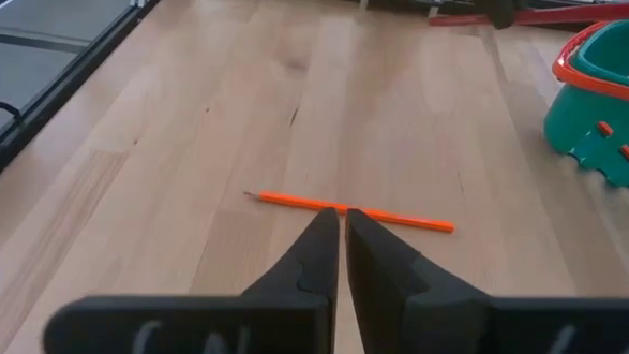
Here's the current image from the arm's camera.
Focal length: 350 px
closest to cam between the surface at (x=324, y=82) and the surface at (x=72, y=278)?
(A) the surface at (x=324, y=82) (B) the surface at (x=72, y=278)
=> (B) the surface at (x=72, y=278)
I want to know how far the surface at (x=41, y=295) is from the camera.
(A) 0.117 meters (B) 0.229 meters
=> (B) 0.229 meters
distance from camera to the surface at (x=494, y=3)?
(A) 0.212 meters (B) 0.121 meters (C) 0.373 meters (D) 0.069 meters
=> (A) 0.212 meters
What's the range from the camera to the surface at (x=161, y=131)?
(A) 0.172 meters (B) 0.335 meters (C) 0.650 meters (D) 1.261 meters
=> (B) 0.335 meters
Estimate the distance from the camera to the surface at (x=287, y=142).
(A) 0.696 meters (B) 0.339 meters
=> (B) 0.339 meters
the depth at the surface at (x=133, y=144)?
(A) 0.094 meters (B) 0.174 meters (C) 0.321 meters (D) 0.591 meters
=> (C) 0.321 meters
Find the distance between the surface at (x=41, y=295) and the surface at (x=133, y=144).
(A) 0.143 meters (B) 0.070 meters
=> (A) 0.143 meters
